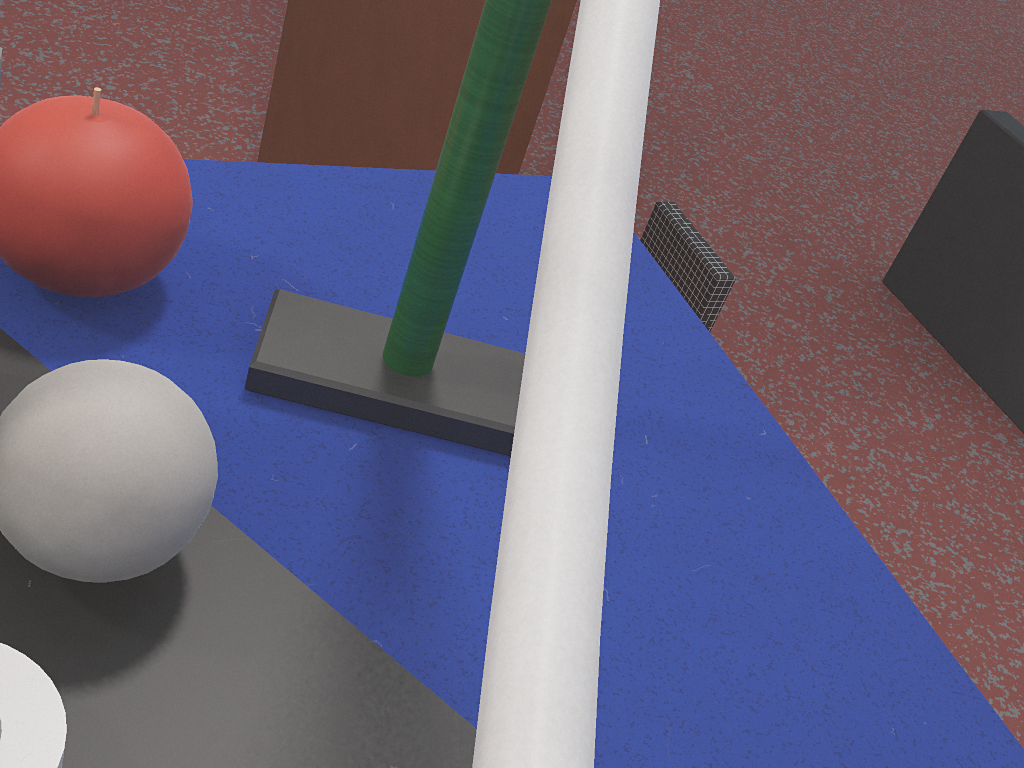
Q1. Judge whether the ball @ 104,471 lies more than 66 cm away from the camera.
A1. nope

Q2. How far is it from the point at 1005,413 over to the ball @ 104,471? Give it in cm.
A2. 228.4 cm

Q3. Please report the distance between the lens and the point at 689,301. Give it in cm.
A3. 187.7 cm

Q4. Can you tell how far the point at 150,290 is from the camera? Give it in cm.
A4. 50.8 cm

